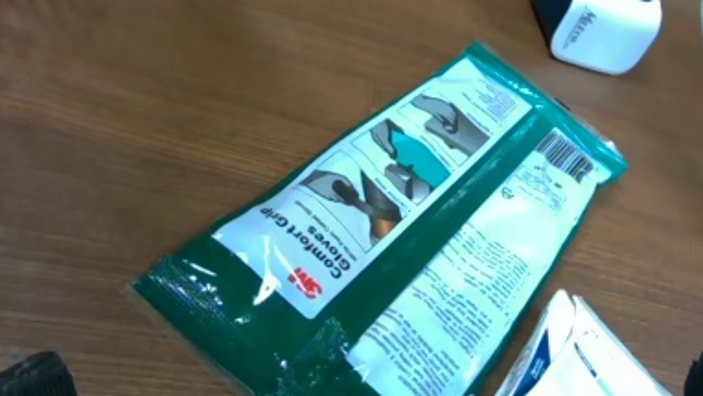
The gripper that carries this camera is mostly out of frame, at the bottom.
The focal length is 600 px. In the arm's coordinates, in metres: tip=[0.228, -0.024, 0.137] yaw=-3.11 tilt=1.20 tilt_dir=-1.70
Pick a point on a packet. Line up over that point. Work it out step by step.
Packet: pixel (348, 291)
Where the gripper would land: below the image
Gap right in the image ≈ 0.040 m
Gap up in the image ≈ 0.099 m
Image right, in the arm's axes = (cos(yaw), sin(yaw)) = (cos(-3.11), sin(-3.11)) = (-1.000, -0.032)
Image up, in the arm's axes = (-sin(yaw), cos(yaw)) = (0.032, -1.000)
Move = gap right × image right + gap up × image up = 0.040 × (-1.000, -0.032) + 0.099 × (0.032, -1.000) = (-0.037, -0.100) m
New position = tip + move = (0.228, -0.024) + (-0.037, -0.100) = (0.191, -0.124) m
Length of the move = √((-0.037)² + (-0.100)²) = 0.107 m
Lined up before the move (within 0.02 m)? 0.107 ≥ 0.02, so no
